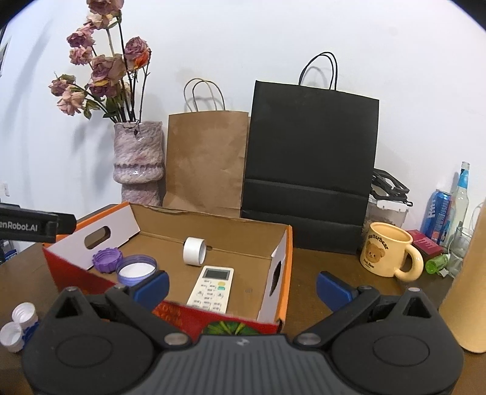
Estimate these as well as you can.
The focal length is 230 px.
**Question:** Which is closer to where the photo was taken from, the white tape roll or the white remote?
**Answer:** the white remote

**Question:** Depth reading at the yellow bear mug?
**Answer:** 13.6 inches

**Question:** From the camera's point of view, is the black bag at (x=310, y=158) or the purple ridged lid farther away?
**Answer:** the black bag

**Question:** Judging from the image, how far is the purple ridged lid at (x=107, y=260) from the black bag at (x=310, y=158)?
**Answer:** 15.8 inches

